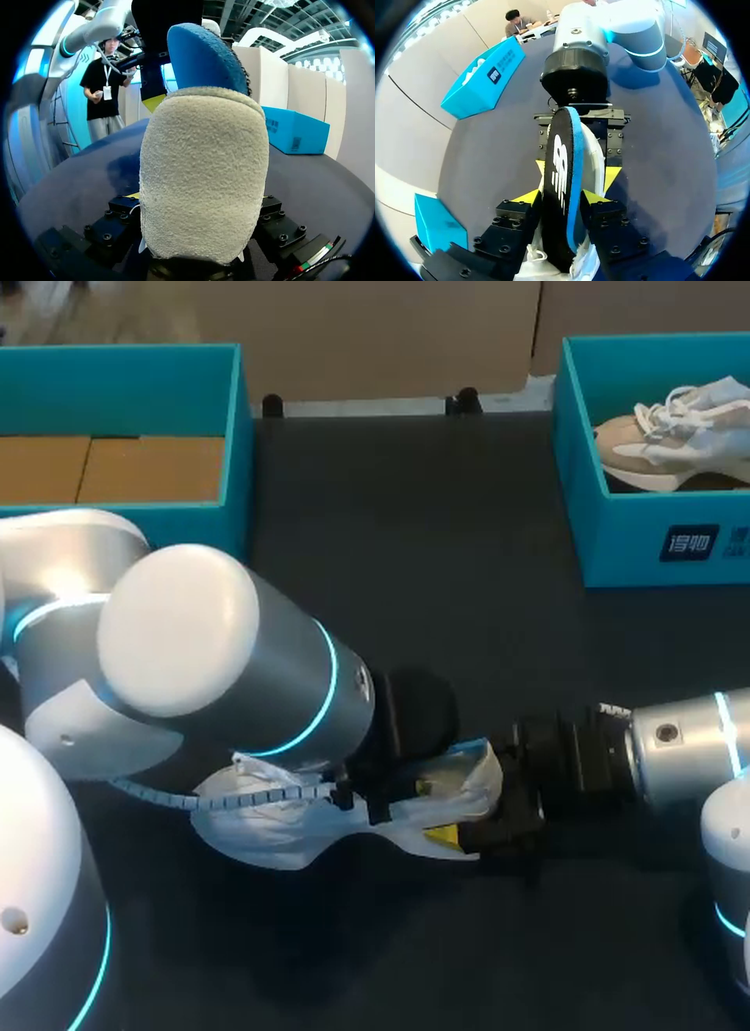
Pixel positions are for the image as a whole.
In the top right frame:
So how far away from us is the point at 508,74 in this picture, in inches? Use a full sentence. The distance between the lens and the point at 508,74 is 16.0 in.
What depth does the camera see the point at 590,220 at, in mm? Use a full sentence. The point at 590,220 is at a depth of 74 mm.
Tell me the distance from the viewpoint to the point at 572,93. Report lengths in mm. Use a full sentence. Measured from the camera, the point at 572,93 is 114 mm away.
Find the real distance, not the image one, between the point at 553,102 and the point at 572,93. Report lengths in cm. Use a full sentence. The straight-line distance between the point at 553,102 and the point at 572,93 is 18.8 cm.
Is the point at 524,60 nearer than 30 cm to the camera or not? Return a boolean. False
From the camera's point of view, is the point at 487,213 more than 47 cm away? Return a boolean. False
